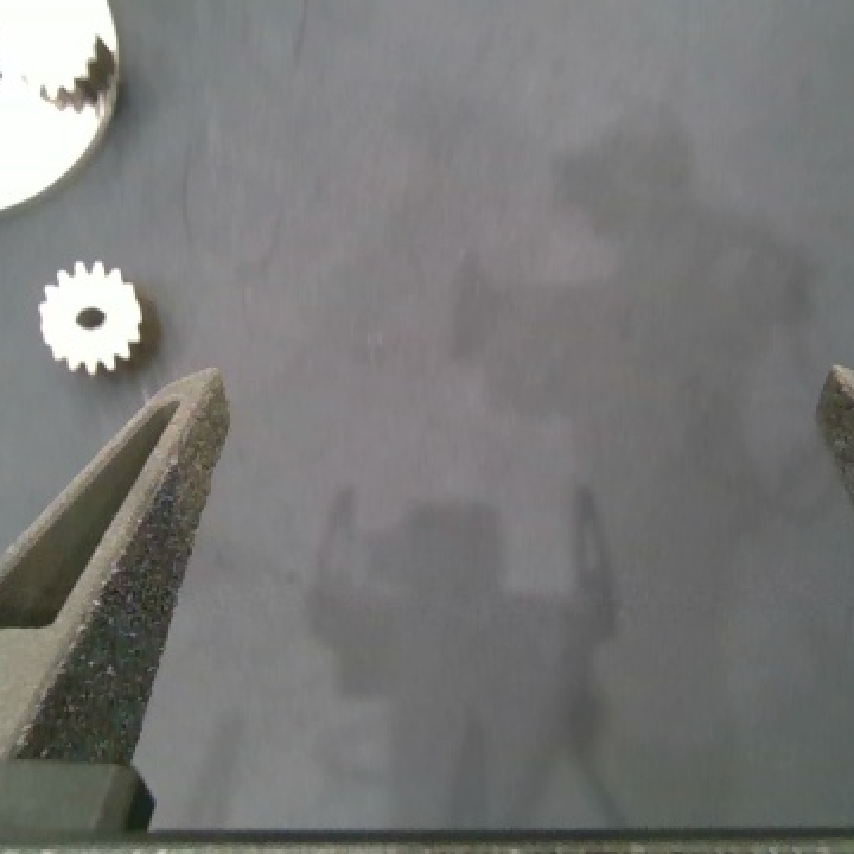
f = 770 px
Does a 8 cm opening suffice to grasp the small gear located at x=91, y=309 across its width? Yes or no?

yes

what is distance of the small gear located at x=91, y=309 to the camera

About 32.4 cm from the camera.

